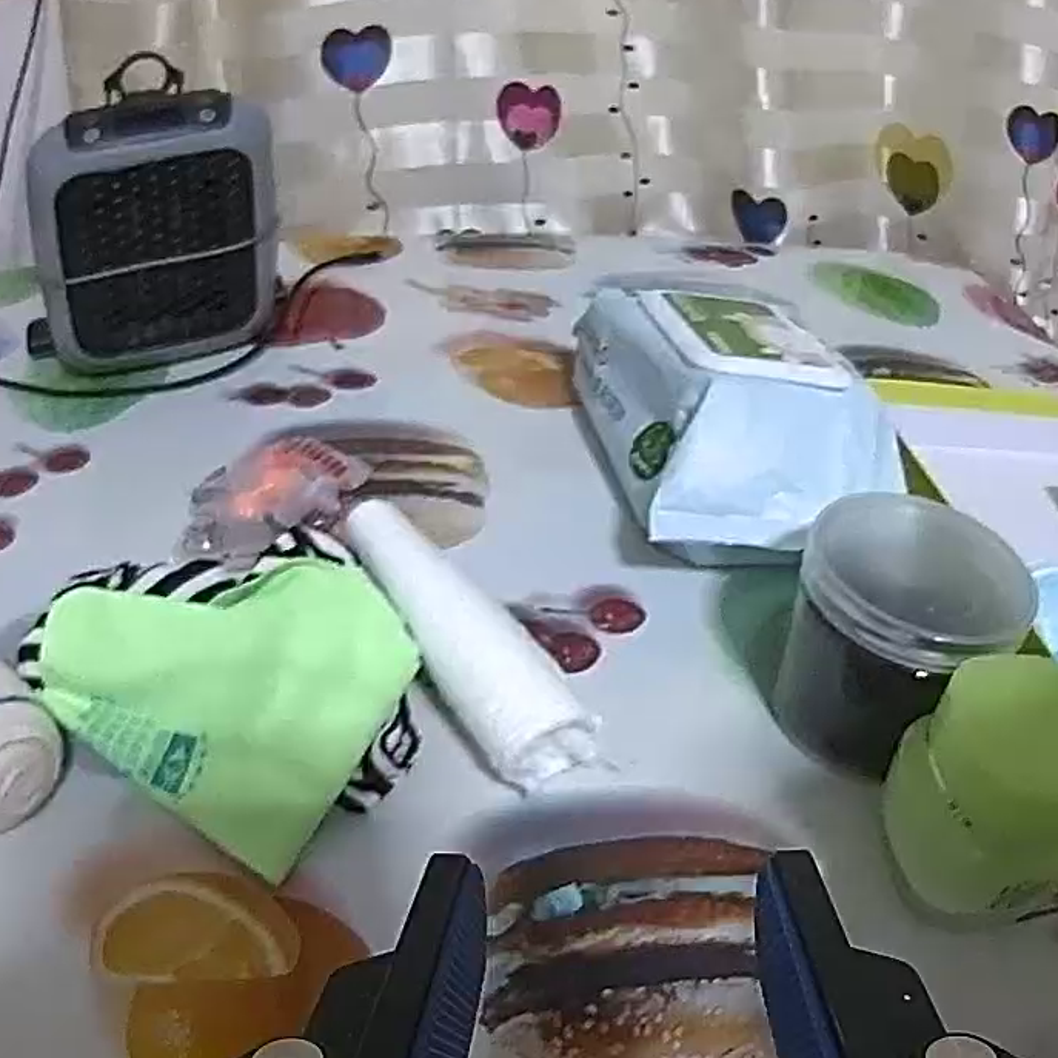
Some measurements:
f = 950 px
Input: Direction check: does moving the wipes pack to the lime green folded cloth near (247, 698) mean going left or right in the image?
Output: Left.
Input: To get the wipes pack onto the lime green folded cloth near (247, 698), is the required image direction down or up?
Output: Down.
Input: I'm curious, is the rolled white plastic bag near (470, 644) wider than 6 centimetres?
Output: No.
Input: Could you check if the zebra-striped fabric near (393, 736) is to the left or right of the wipes pack in this image?
Output: Left.
Input: Horizontal direction for moving the rolled white plastic bag near (470, 644) to the wipes pack? (left/right)
Output: Right.
Input: Toward the rolled white plastic bag near (470, 644), does the wipes pack need to move up or down in the image?
Output: Down.
